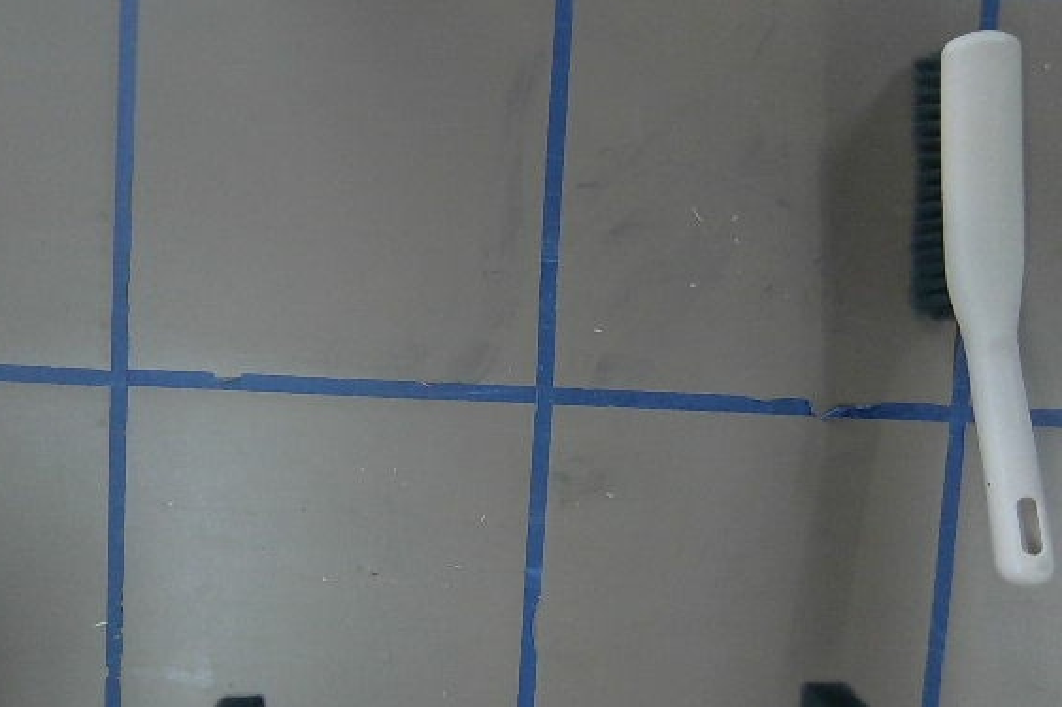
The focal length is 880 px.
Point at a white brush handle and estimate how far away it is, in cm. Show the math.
Location: (979, 63)
Edges: (975, 34), (1010, 580)
Apparent size = sqrt((1010 - 975)**2 + (580 - 34)**2) = 547 px
True size ~ 27.1 cm
Depth = focal length * true size / apparent size = 880 * 27.1 / 547 = 43.6 cm
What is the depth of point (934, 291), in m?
0.489
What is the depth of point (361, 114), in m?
0.489
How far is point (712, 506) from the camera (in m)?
0.505
